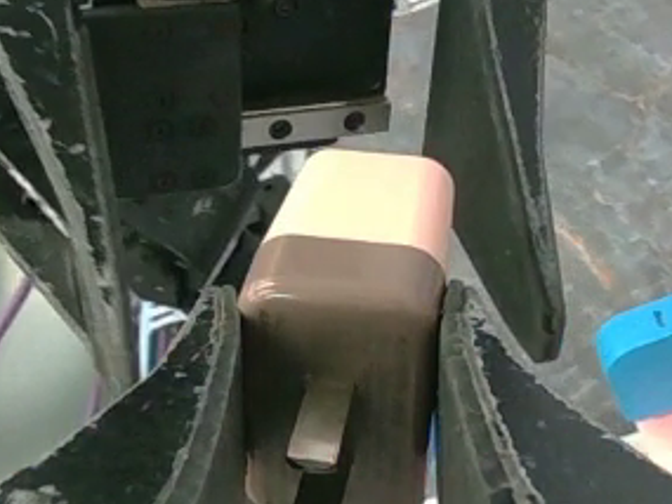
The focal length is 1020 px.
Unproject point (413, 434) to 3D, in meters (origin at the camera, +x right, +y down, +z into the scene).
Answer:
(0.011, 0.024, 0.139)

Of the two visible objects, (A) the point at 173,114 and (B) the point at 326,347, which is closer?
(B) the point at 326,347

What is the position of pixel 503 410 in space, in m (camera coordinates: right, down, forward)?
(0.016, 0.015, 0.097)

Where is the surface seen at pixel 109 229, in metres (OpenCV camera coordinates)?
(-0.042, -0.004, 0.192)

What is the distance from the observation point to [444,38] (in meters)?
0.24

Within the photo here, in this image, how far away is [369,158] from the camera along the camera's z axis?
0.534 ft

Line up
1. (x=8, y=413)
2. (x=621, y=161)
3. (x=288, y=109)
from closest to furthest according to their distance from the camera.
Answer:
(x=288, y=109), (x=621, y=161), (x=8, y=413)

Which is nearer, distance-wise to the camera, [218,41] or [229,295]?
[229,295]

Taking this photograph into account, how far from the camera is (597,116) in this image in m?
0.62

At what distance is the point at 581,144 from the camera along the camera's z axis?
618 mm

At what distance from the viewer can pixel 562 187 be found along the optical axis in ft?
1.99

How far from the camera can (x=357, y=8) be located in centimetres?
25.3

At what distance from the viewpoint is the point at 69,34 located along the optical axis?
7.70 inches

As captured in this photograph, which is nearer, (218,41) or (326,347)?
(326,347)

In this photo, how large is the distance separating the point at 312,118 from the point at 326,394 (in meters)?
0.14

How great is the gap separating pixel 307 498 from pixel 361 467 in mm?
10

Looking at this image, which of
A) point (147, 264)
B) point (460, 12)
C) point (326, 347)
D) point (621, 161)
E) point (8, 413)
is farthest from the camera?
point (8, 413)

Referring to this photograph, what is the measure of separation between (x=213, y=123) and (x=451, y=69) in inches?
2.31

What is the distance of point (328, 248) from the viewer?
0.14m

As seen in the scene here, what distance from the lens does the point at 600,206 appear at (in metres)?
0.59

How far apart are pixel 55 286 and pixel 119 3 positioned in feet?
0.21

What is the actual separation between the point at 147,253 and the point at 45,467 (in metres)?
0.45
